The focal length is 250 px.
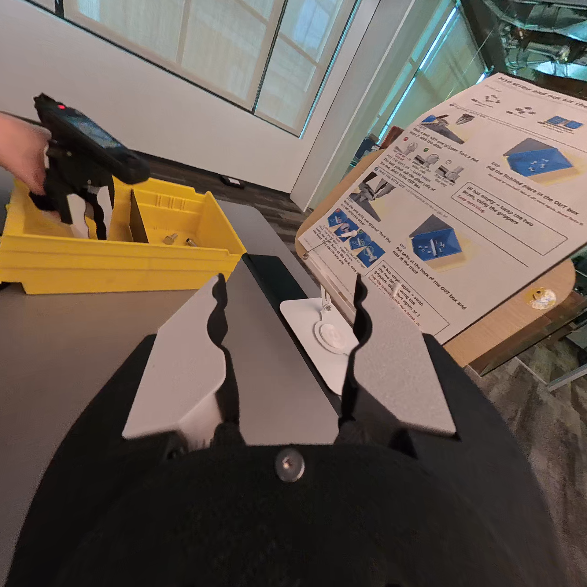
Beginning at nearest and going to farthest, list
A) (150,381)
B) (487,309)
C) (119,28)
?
(150,381)
(487,309)
(119,28)

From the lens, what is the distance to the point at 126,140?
228.4 centimetres

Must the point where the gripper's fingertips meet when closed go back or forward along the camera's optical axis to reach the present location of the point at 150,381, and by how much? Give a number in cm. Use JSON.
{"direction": "back", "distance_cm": 8.1}

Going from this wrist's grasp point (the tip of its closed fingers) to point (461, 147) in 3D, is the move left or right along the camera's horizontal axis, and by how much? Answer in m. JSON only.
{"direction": "right", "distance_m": 0.240}

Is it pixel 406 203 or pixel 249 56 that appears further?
pixel 249 56

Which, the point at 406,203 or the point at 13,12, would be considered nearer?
the point at 406,203

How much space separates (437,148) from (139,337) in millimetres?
508

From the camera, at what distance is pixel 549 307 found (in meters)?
0.27

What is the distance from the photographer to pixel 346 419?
37.3 centimetres

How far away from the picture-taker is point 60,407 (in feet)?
0.83

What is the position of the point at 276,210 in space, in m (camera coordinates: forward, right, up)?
(3.083, -0.212, 1.043)

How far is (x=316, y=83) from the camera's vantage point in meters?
2.86

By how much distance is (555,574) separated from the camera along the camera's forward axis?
40 millimetres

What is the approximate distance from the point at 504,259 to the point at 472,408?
0.31 meters

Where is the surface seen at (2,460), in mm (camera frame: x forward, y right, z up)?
(210, -248, -143)

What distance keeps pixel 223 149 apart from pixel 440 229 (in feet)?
10.04

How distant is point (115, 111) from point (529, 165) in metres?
2.92

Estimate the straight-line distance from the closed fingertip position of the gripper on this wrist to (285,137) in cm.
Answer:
349.4

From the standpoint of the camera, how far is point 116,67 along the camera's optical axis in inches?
76.43

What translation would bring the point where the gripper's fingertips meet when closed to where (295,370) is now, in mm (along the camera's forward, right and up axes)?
(270, 6, -145)

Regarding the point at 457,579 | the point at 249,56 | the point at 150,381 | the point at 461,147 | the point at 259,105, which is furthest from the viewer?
the point at 259,105

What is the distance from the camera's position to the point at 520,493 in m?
0.05

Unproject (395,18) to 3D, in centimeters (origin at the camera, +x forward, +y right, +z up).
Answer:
(243.1, 100.6, 271.4)

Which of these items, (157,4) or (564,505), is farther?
(157,4)

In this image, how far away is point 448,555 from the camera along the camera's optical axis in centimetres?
3.9

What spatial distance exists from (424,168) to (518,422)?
2.62 meters

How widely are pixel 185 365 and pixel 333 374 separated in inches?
16.05
